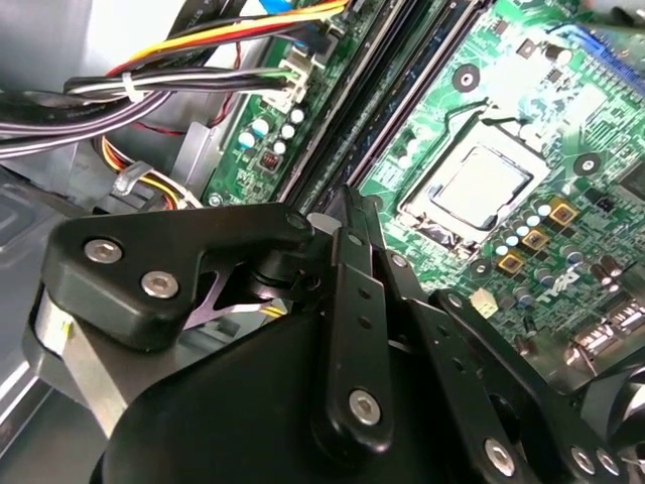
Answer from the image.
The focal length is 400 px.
Is the width of the square metal processor socket above 30 mm?
Answer:
Yes
Which is the far one, the white logo or the green motherboard located at x=509, y=180?
Answer:
Of the pair the white logo and the green motherboard located at x=509, y=180, the one farther out is the white logo.
